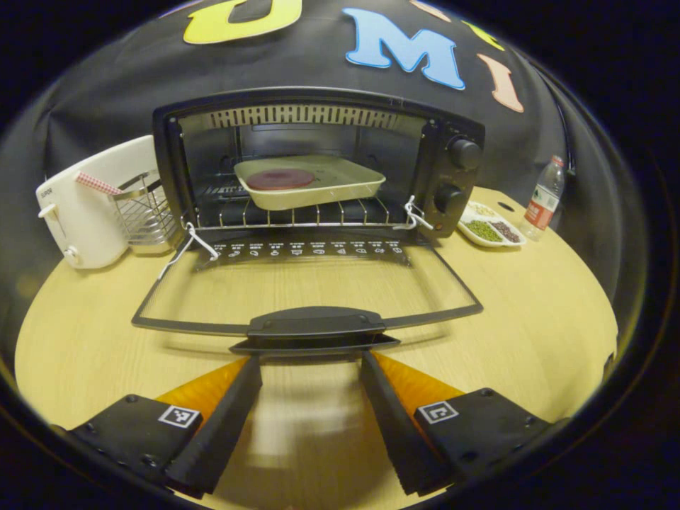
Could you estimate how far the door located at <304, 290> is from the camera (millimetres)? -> 213
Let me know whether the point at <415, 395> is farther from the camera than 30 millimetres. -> yes
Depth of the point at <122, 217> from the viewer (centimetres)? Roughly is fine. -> 18
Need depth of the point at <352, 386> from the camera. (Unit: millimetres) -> 139
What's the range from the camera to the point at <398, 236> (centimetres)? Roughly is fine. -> 27
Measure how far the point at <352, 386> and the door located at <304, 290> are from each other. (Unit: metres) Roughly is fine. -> 0.11
